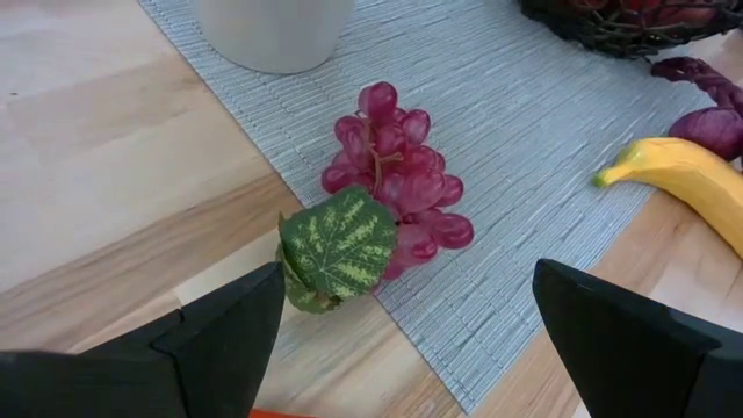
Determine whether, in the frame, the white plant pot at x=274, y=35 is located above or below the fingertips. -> Above.
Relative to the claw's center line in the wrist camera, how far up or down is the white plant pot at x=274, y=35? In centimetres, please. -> Up 7.8 cm.
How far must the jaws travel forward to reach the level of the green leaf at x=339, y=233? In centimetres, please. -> 4.6 cm.
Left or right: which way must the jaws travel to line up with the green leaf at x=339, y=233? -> Left.
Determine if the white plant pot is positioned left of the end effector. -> Yes.
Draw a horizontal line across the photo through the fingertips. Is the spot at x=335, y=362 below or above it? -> Below.
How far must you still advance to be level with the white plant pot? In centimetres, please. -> 14.1 cm.
